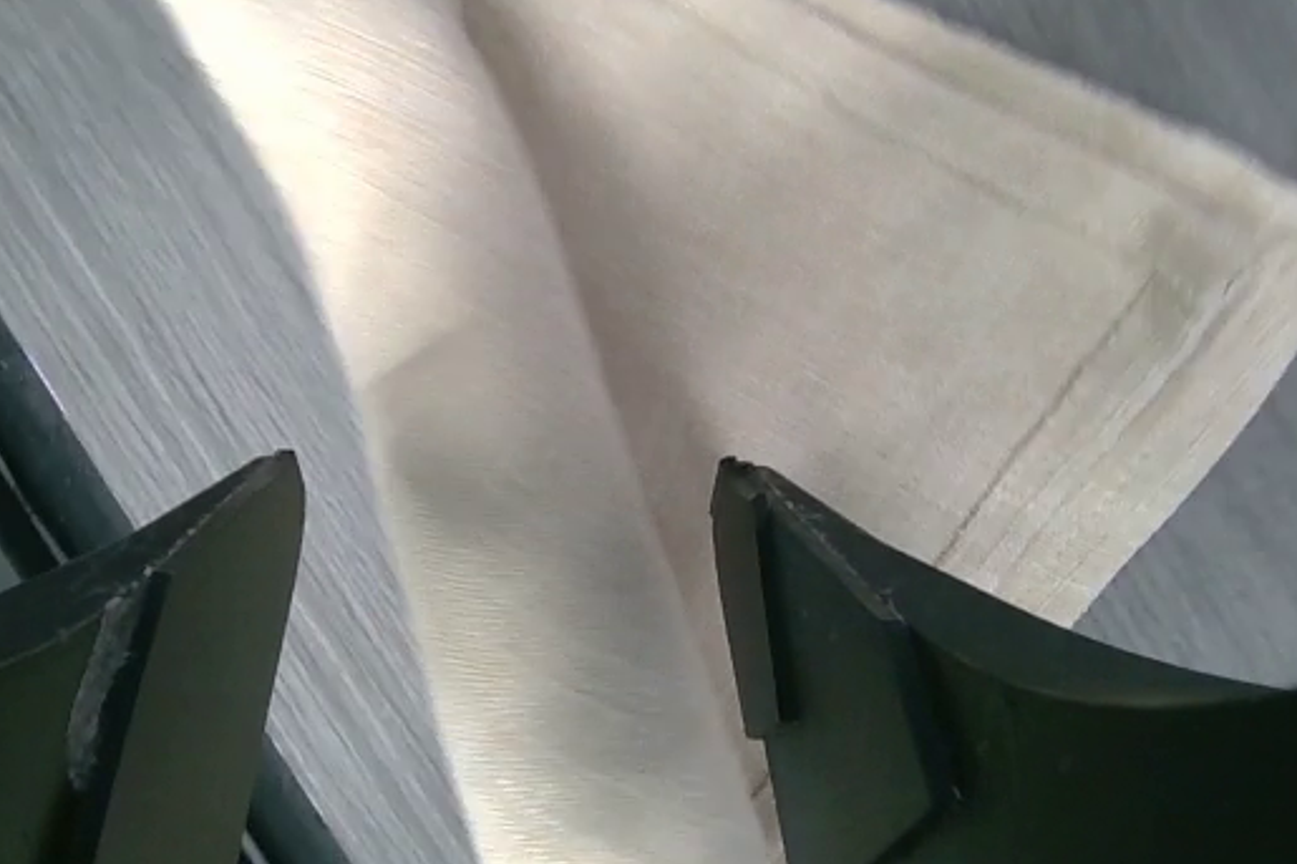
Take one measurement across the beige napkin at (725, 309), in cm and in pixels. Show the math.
Actual size ~ 13.4 cm
Edges: (373, 450), (1176, 131)
Size in the image = sqrt((1176 - 373)**2 + (450 - 131)**2) = 864 px
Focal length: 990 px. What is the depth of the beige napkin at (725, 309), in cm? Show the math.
Distance from the camera = focal length * actual size / size in the image = 990 * 13.4 / 864 = 15.4 cm
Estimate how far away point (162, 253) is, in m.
0.208
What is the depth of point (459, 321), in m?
0.161
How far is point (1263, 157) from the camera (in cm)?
14.0
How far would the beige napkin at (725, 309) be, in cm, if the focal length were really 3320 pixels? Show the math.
Distance from the camera = focal length * actual size / size in the image = 3320 * 13.4 / 864 = 51.5 cm
